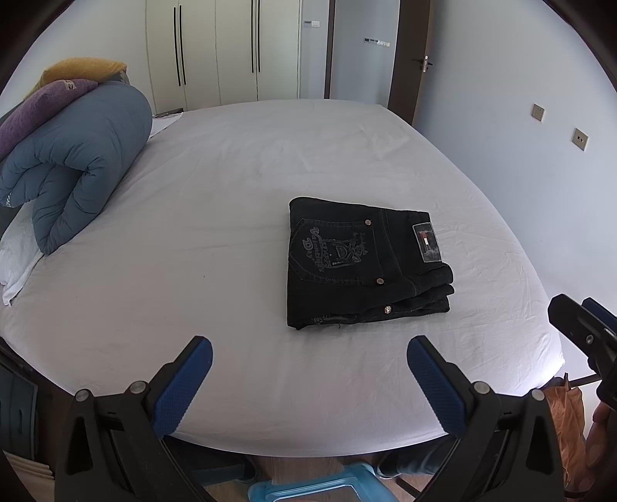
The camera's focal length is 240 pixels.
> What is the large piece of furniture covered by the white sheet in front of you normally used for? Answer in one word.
Sleeping
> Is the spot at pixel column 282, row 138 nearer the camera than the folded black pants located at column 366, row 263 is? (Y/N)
N
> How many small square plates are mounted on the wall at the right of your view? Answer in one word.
Two
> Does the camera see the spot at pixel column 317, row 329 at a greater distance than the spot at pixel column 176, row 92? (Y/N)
N
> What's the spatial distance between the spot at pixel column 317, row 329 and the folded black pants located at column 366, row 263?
0.131 metres
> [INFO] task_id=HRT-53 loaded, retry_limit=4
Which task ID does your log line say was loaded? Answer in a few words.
HRT-53
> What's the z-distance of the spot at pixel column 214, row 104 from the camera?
1.910 metres
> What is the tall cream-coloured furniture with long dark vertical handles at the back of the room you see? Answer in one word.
Wardrobe
